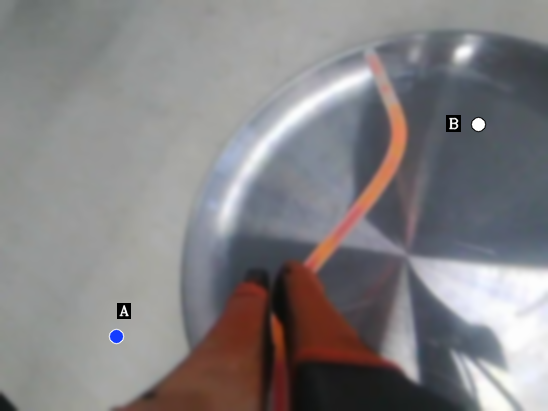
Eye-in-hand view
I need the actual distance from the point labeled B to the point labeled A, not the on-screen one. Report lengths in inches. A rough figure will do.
10 inches
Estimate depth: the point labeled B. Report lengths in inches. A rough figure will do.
10 inches
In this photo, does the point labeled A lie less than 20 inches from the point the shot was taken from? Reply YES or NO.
YES
